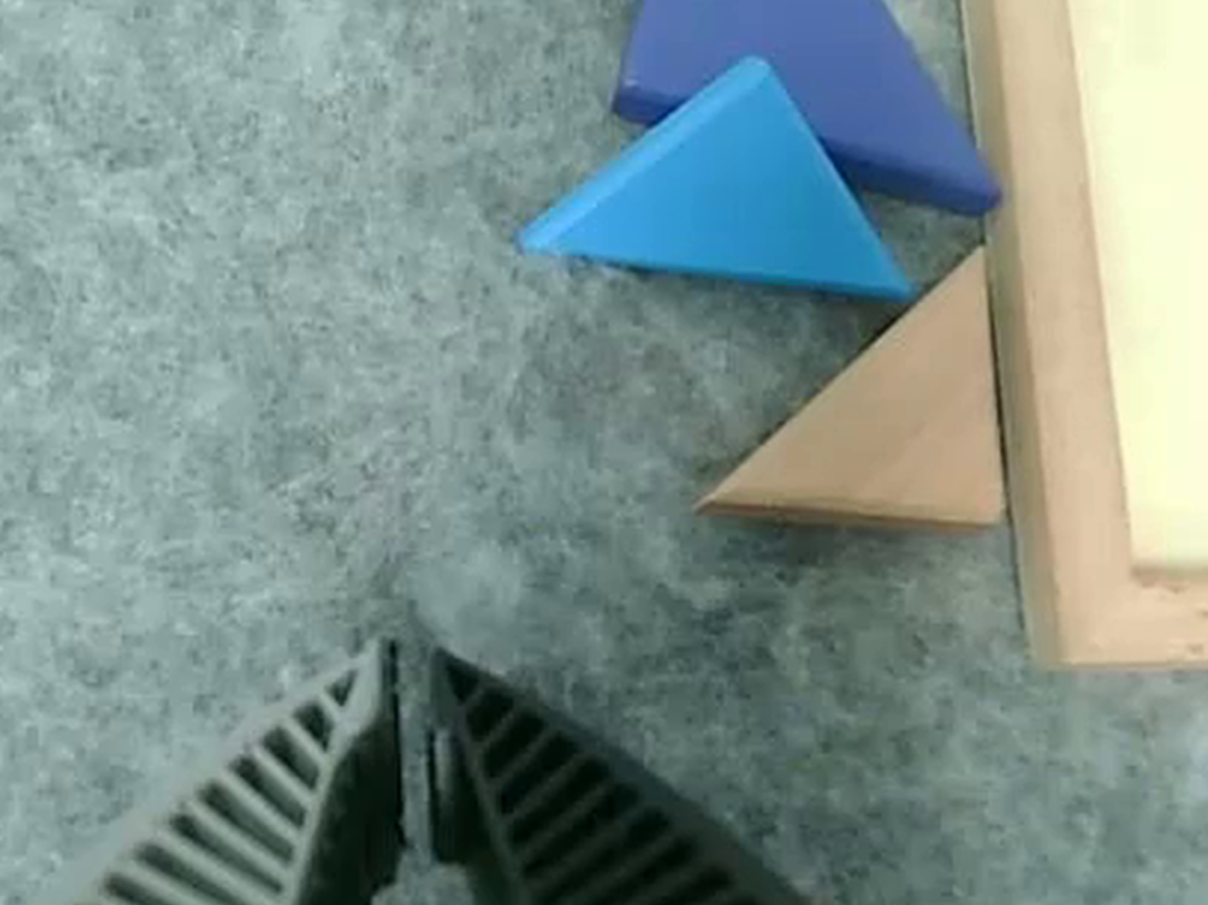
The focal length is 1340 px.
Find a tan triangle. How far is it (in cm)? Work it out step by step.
Location: (894, 434)
Opposite edges: (837, 373), (977, 527)
Apparent size = sqrt((977 - 837)^2 + (527 - 373)^2) = 208 px
Actual size: about 2.4 cm
Depth = focal length * actual size / apparent size = 1340 * 2.4 / 208 = 15.5 cm
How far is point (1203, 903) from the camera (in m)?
0.150
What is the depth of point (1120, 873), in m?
0.150
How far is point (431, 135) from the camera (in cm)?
15.8
